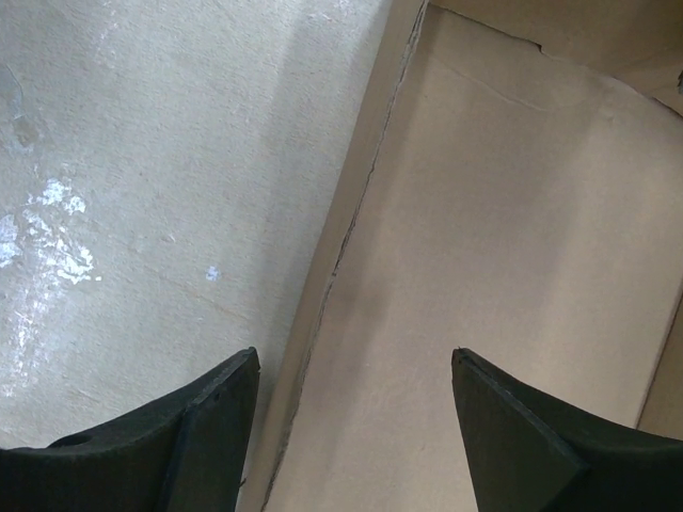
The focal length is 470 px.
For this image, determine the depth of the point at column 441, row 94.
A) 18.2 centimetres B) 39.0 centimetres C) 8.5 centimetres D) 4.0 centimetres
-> A
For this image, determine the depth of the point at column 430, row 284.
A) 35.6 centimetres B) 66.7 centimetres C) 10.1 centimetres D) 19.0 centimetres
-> D
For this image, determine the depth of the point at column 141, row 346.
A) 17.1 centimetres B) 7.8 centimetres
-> A
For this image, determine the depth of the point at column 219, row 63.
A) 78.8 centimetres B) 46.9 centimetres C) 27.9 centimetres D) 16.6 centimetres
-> D
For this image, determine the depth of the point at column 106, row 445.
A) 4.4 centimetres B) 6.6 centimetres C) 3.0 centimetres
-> B
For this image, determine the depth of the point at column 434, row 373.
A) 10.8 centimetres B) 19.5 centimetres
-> B
